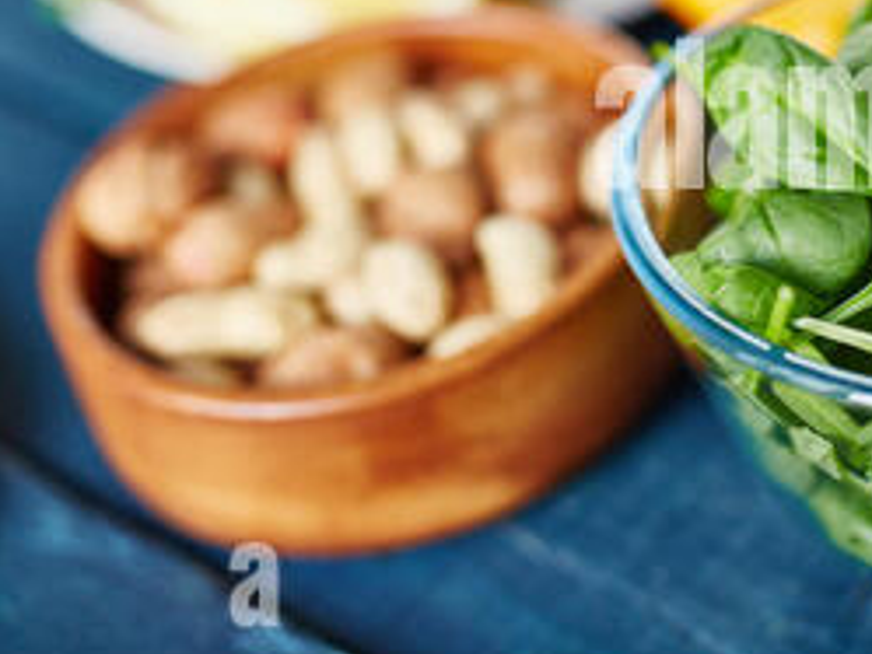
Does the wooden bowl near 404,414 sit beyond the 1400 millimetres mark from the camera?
no
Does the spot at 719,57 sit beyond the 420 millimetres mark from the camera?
yes
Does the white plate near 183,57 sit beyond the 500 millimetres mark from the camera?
yes
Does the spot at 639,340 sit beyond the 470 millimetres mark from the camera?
yes
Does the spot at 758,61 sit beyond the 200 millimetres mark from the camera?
yes
